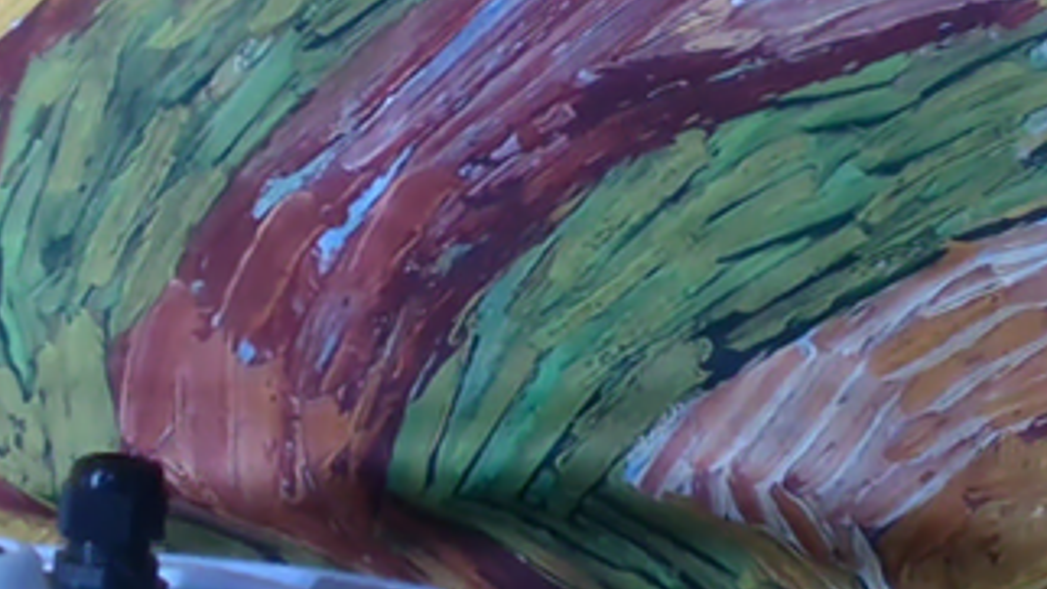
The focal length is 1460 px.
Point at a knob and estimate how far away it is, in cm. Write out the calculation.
Pixel: (108, 515)
Edges: (64, 534), (162, 537)
Size in the image = √((162 − 64)² + (537 − 534)²) = 98 px
True size ≈ 2.2 cm
Distance from the camera = focal length × true size / size in the image = 1460 × 2.2 / 98 = 32.8 cm
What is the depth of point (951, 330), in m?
0.424
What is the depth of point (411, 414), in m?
0.423
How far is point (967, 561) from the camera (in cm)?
42.0
